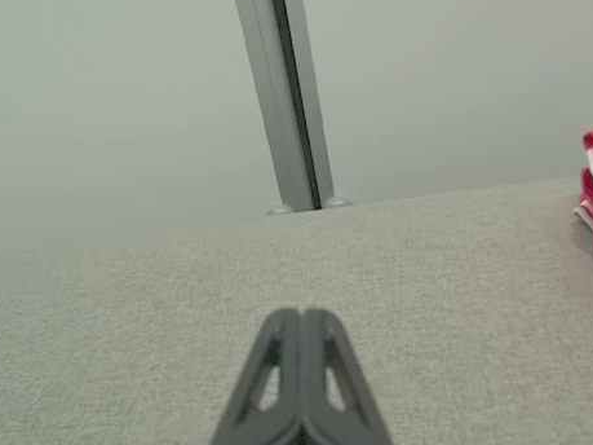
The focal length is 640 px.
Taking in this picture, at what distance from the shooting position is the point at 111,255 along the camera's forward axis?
0.446 meters

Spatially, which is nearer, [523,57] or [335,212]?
[335,212]

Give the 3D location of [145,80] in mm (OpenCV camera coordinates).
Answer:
(-170, -157, 734)

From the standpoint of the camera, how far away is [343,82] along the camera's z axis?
0.708 meters

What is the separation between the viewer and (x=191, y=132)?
0.754m

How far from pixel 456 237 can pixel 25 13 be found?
568mm

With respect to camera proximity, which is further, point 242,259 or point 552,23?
point 552,23

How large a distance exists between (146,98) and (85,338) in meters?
0.452

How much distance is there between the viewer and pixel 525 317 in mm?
287

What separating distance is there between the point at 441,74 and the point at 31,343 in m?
0.507

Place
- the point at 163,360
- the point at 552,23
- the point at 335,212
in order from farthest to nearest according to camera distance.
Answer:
the point at 552,23 → the point at 335,212 → the point at 163,360

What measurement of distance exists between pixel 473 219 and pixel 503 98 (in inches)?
13.27

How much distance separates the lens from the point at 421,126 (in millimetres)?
719

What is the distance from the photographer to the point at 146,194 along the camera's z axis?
0.799 m

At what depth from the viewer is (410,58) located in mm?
686

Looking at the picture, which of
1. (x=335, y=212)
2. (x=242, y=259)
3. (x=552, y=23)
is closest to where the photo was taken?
(x=242, y=259)

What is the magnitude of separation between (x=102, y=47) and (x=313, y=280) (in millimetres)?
485

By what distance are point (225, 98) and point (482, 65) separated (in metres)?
0.280

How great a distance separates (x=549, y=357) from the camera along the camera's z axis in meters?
0.259

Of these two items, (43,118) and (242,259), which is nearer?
(242,259)

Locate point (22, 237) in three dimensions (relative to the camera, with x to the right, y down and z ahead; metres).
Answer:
(-0.366, 0.020, 0.850)

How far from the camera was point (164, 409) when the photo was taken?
27.3cm

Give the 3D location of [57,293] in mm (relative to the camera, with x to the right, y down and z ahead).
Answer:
(-152, 45, 401)
